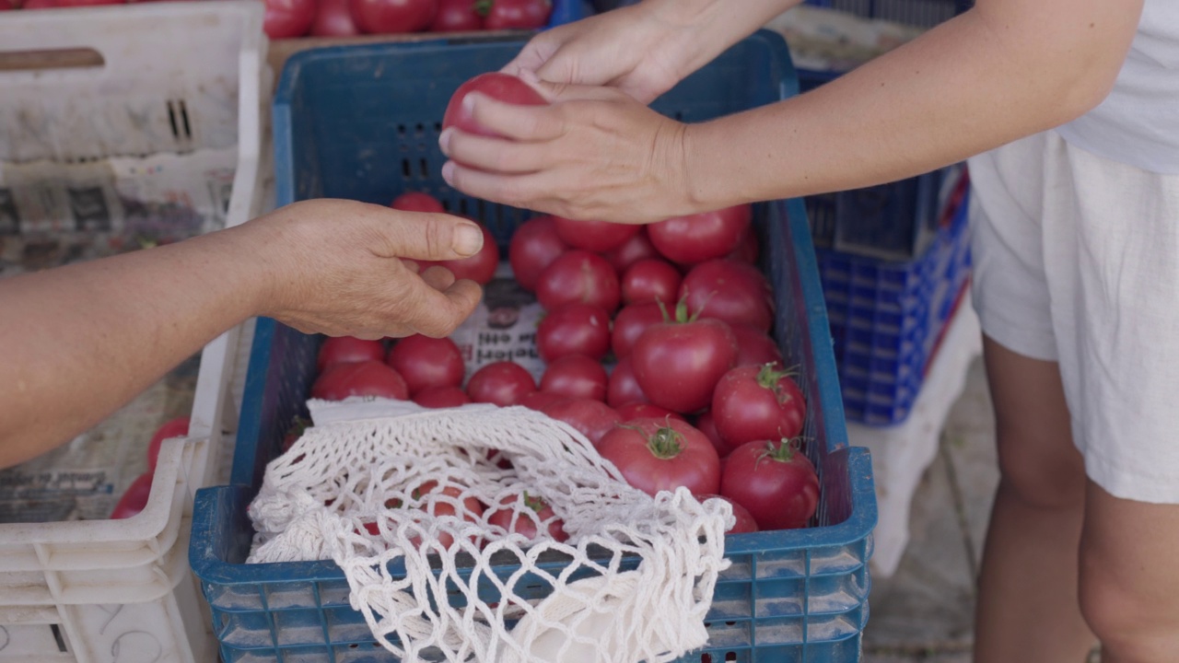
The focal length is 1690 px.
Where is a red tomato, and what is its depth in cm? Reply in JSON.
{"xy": [663, 456], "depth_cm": 110.7}
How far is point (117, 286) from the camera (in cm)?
90.7
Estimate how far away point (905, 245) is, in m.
1.546
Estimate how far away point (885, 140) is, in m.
0.975
